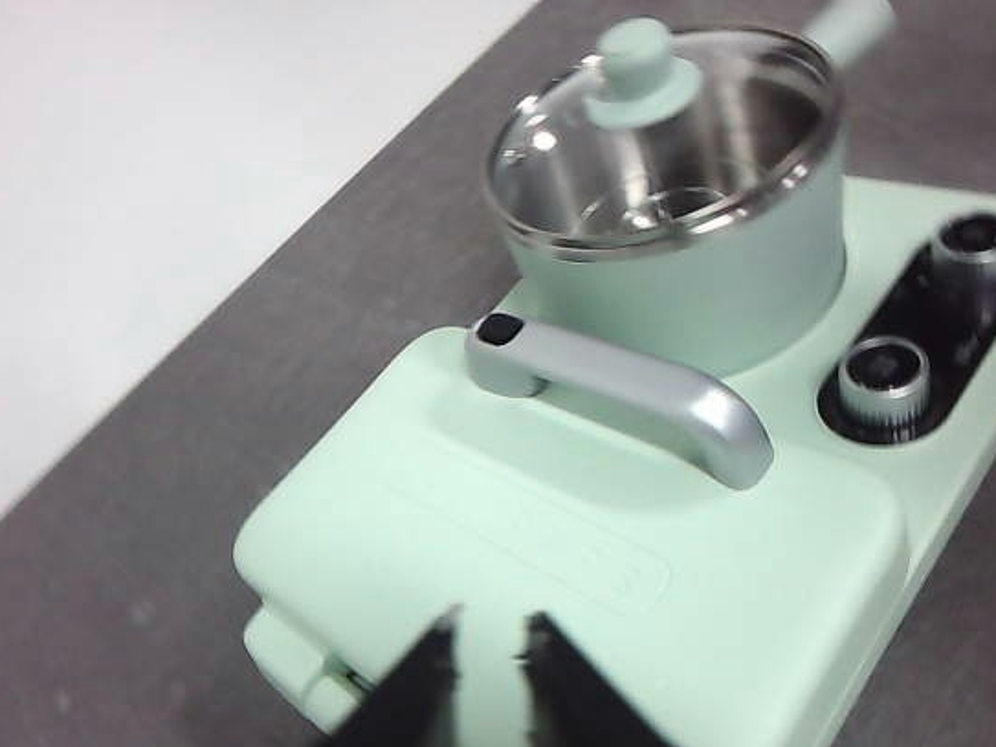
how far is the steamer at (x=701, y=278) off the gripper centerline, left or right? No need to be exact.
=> right 3 in
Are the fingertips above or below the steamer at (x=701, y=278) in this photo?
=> below
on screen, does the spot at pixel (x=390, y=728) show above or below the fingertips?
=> below
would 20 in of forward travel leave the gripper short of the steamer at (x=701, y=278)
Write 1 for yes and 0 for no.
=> 0
